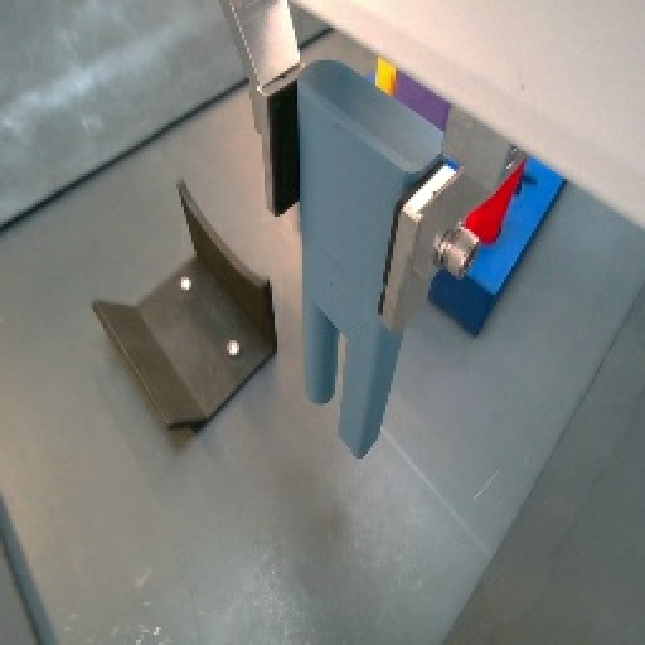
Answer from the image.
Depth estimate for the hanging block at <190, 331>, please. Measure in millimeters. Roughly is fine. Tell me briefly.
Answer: It's roughly 359 mm from the lens.
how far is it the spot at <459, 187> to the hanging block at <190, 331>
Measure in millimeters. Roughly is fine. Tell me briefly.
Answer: Looks like 301 mm.
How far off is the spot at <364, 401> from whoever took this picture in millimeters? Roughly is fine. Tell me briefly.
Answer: 189 mm, roughly.
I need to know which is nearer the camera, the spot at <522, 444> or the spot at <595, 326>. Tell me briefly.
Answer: The spot at <522, 444> is closer.
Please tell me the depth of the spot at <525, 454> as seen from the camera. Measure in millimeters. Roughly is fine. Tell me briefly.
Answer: Estimated at 316 mm.
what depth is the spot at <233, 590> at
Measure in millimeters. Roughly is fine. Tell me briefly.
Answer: Roughly 273 mm.
